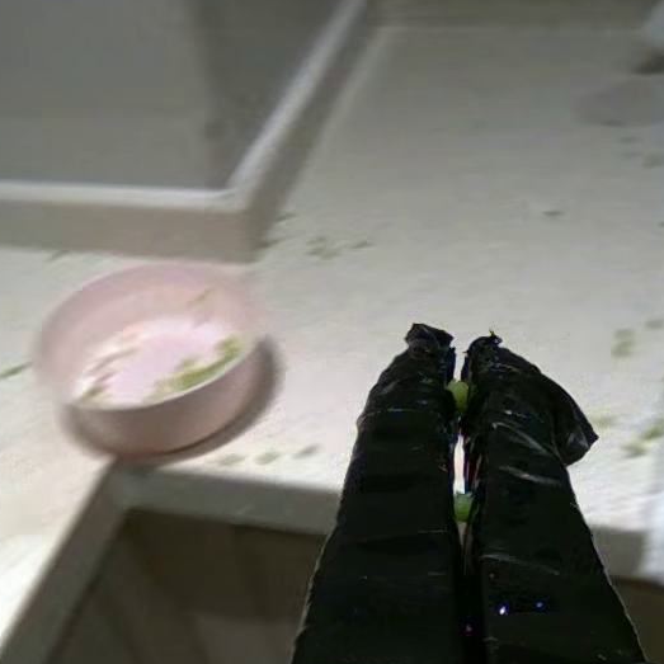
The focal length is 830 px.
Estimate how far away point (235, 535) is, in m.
0.49
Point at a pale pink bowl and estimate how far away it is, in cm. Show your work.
Position in the image: (149, 338)
Endpoints: (52, 392), (258, 324)
Size in the image = sqrt((258 - 52)^2 + (392 - 324)^2) = 217 px
Actual size ≈ 11.5 cm
Distance from the camera = focal length * actual size / size in the image = 830 * 11.5 / 217 = 44.0 cm
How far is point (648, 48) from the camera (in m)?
0.74
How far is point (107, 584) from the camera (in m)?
0.45
